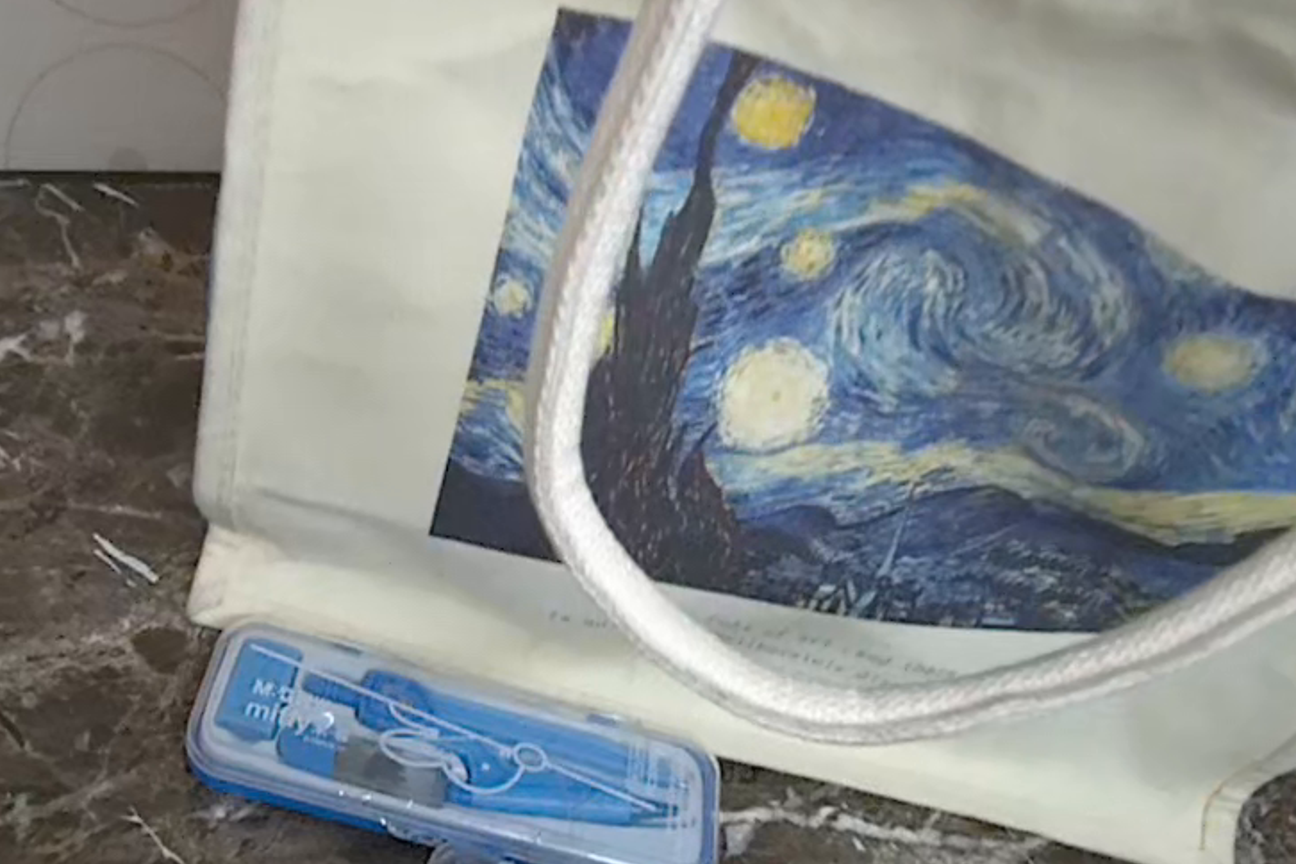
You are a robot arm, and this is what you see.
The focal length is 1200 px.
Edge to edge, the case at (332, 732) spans 4.7 cm.
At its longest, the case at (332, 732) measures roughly 15.6 cm.
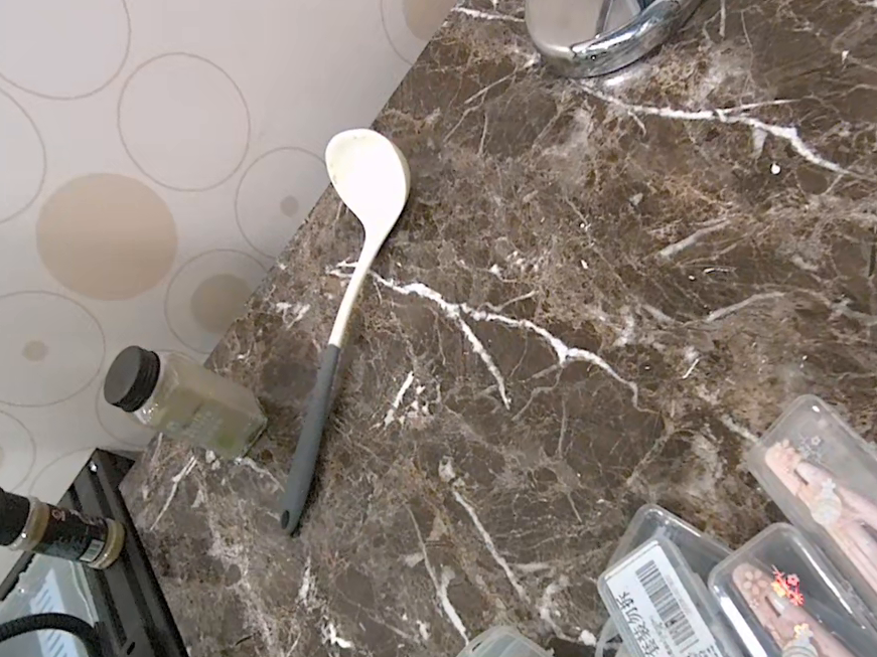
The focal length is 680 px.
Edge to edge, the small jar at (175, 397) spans 5.1 cm.
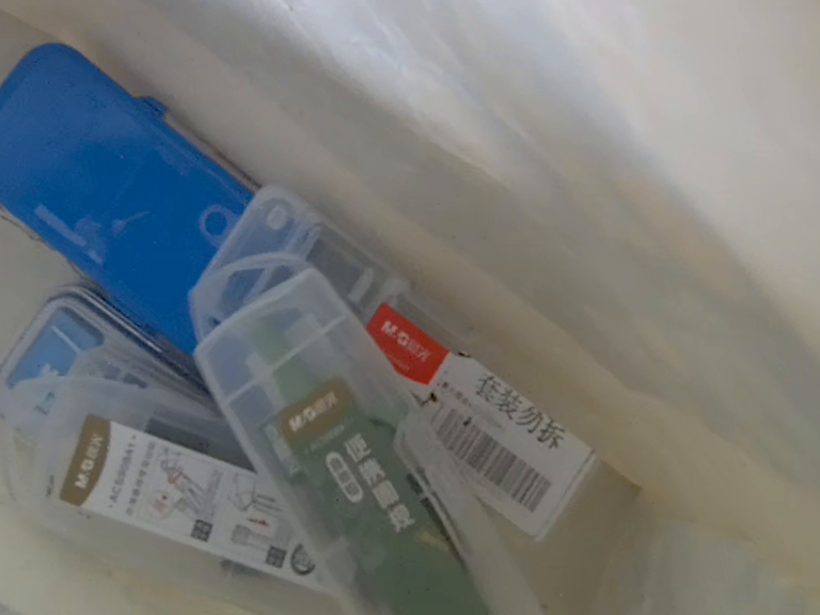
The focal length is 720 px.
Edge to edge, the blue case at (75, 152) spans 4.8 cm.
